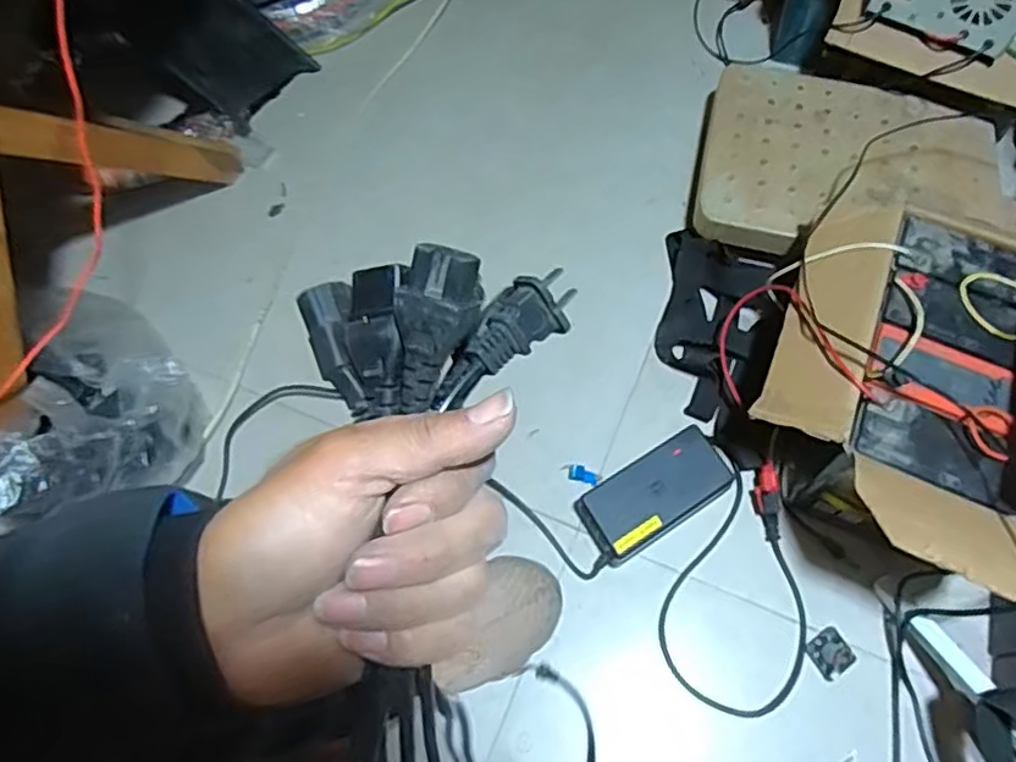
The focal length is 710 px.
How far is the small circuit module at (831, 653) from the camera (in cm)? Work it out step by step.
Opposite edges: (814, 634), (844, 673)
Physical size ≈ 5.2 cm
Size in the image = √((844 − 814)² + (673 − 634)²) = 49 px
Depth = focal length × physical size / size in the image = 710 × 5.2 / 49 = 75.3 cm
